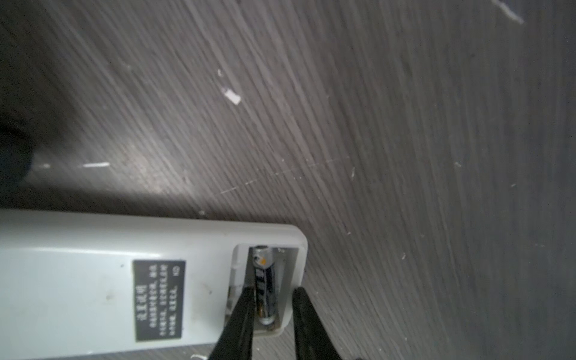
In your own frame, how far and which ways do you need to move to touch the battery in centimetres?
Left: 0.4 cm; up: 1.3 cm; forward: 0.0 cm

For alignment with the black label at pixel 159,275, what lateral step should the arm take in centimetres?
Left: 4.2 cm

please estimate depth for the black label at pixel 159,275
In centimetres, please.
7.4 cm

